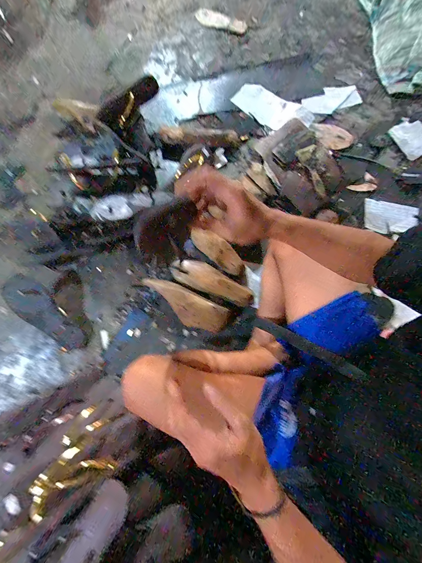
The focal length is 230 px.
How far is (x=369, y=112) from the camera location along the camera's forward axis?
0.776 meters

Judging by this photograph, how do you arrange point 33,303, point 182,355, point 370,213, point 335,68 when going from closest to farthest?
1. point 182,355
2. point 33,303
3. point 370,213
4. point 335,68

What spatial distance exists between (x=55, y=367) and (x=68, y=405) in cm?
13.5

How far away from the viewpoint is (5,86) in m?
0.863

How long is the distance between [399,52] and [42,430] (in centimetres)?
157.8

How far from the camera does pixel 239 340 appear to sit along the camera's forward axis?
1.873 ft

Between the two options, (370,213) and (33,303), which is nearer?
(33,303)

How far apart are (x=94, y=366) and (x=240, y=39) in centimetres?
131.7

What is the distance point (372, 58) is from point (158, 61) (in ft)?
2.648

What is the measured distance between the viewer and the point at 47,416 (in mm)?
516

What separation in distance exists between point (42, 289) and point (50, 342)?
149 mm

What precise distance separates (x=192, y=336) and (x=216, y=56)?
1071mm

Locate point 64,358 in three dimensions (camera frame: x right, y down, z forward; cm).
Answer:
(-40.5, 21.3, 62.9)

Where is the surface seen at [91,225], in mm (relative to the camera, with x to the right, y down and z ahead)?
(-347, -163, 662)

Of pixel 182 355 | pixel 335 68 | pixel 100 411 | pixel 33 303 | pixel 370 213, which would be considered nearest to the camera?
pixel 182 355

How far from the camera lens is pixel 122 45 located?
0.951 m

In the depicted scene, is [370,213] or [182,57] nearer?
[370,213]

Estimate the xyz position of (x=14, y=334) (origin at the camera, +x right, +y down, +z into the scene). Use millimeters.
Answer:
(-551, 148, 638)

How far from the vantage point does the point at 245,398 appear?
430mm

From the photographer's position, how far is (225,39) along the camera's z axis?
36.21 inches

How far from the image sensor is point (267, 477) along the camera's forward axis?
0.856 feet

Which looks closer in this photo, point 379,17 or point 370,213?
point 370,213

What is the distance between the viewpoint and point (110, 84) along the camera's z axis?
86.1cm
